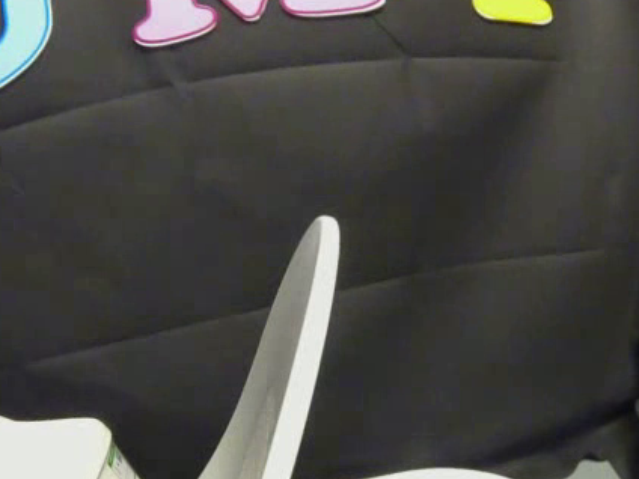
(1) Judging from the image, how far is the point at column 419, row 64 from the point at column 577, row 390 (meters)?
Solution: 0.803 m.
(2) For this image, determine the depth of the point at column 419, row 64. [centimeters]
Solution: 70.1 cm.
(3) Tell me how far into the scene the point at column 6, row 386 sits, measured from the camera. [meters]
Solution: 0.662 m.
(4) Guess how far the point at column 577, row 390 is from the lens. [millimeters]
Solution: 909 mm.
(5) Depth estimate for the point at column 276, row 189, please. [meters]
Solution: 0.702 m.
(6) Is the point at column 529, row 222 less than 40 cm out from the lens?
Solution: No.
